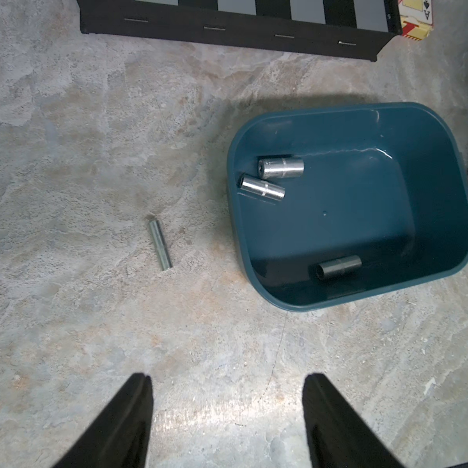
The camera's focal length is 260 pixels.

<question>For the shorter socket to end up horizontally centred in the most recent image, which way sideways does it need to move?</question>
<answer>left</answer>
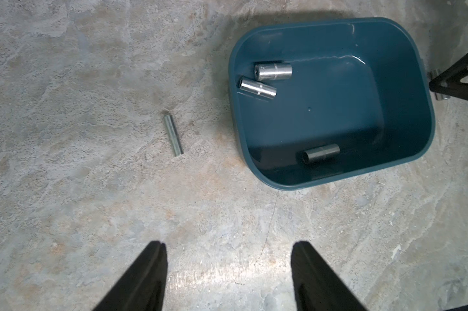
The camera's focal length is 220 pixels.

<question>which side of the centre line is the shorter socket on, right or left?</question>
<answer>right</answer>
